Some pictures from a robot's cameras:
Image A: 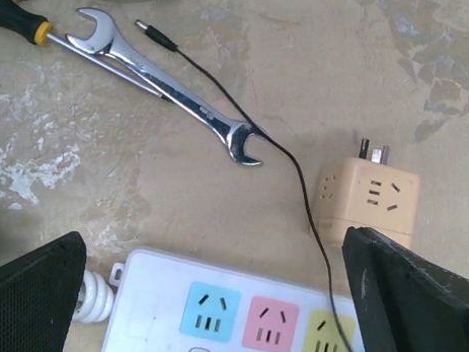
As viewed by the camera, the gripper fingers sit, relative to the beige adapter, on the left.
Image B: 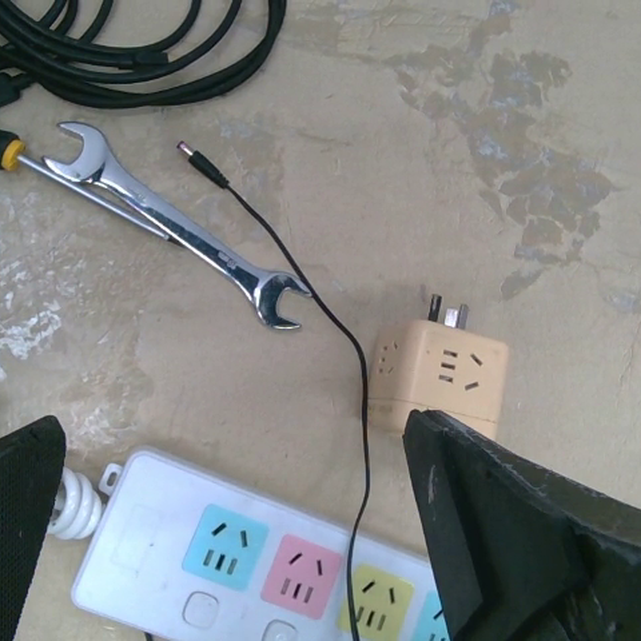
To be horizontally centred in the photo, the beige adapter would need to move left.
